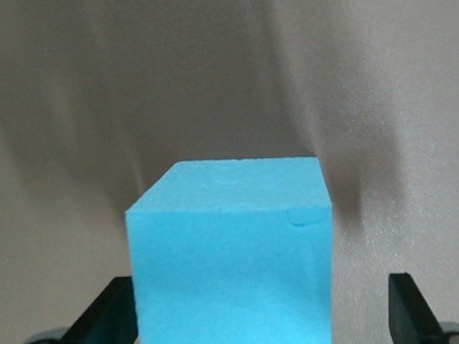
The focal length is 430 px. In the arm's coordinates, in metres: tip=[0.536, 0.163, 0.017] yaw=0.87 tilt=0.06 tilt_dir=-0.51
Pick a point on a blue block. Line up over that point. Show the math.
Blue block: at (229, 235)
Spot straight below the gripper: (264, 279)
Gap right in the picture ≈ -0.006 m
Gap up in the picture ≈ 0.037 m
Picture right, in the arm's axes = (cos(yaw), sin(yaw)) = (cos(0.87), sin(0.87)) = (0.645, 0.764)
Picture up, in the arm's axes = (-sin(yaw), cos(yaw)) = (-0.764, 0.645)
Move = gap right × picture right + gap up × picture up = -0.006 × (0.645, 0.764) + 0.037 × (-0.764, 0.645) = (-0.032, 0.019) m
New position = tip + move = (0.536, 0.163) + (-0.032, 0.019) = (0.504, 0.182) m
Length of the move = √((-0.032)² + 0.019²) = 0.037 m
Lined up already (within 0.02 m)? 0.037 ≥ 0.02, so no
